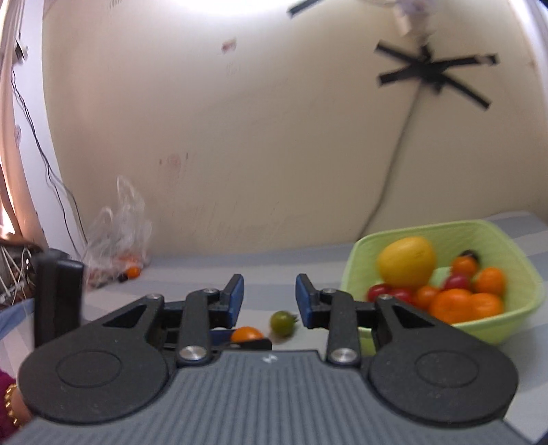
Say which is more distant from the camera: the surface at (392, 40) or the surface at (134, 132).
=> surface at (134, 132)
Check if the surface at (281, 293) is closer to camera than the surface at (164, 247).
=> yes
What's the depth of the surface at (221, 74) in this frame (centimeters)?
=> 41.0
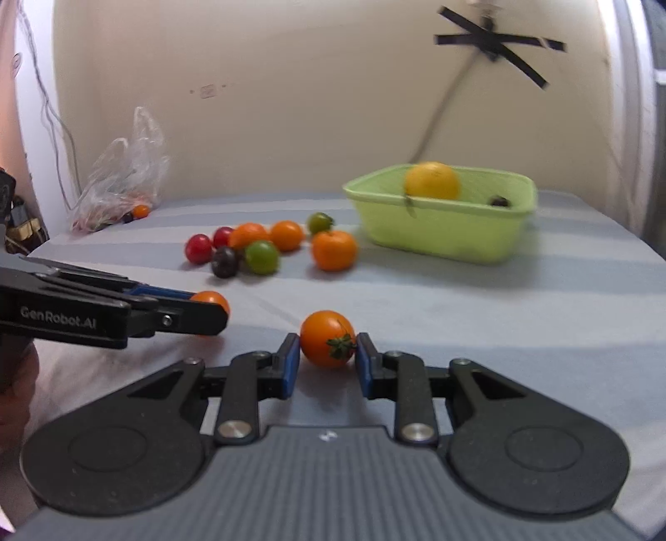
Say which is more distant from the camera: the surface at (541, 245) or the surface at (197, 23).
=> surface at (197, 23)
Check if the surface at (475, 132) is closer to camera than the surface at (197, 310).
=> no
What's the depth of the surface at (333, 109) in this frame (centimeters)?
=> 48.3
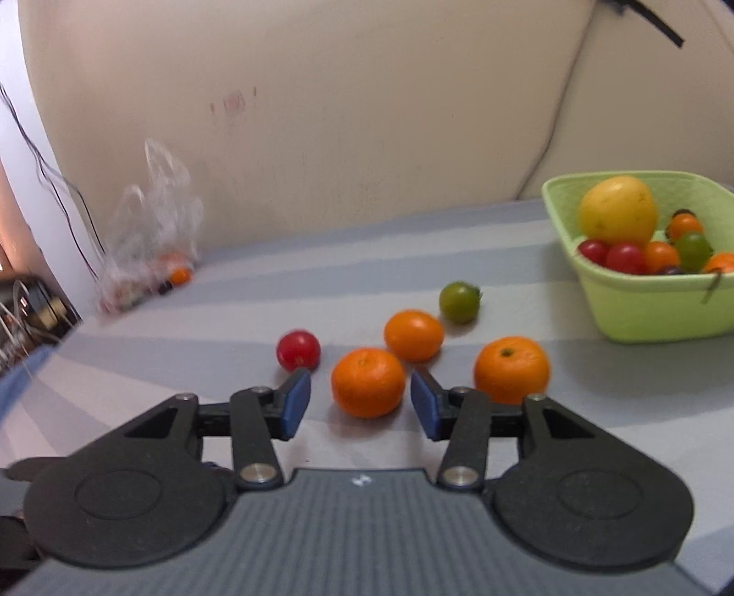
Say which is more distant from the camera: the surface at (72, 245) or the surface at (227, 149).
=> surface at (72, 245)
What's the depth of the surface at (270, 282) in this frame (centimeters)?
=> 38.5
